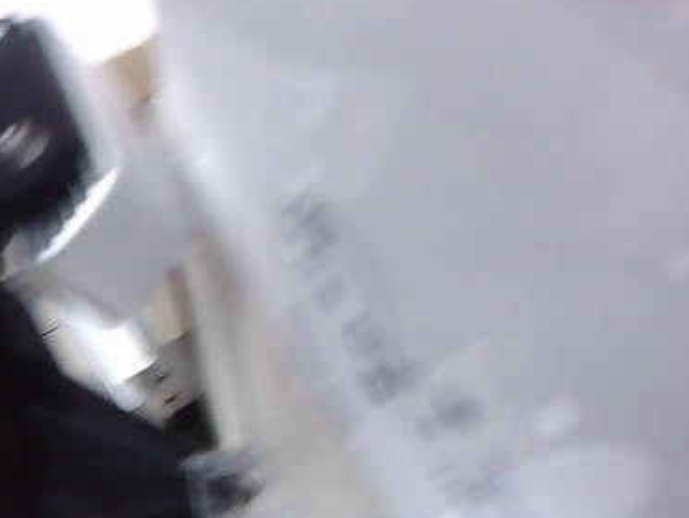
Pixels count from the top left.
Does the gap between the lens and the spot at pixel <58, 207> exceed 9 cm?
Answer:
yes
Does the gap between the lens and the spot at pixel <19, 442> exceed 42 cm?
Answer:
no
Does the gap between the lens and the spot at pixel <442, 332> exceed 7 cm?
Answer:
yes
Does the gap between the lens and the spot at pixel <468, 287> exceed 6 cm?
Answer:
yes
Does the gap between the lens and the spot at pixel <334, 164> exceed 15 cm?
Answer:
no
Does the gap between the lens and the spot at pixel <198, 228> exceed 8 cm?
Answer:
yes
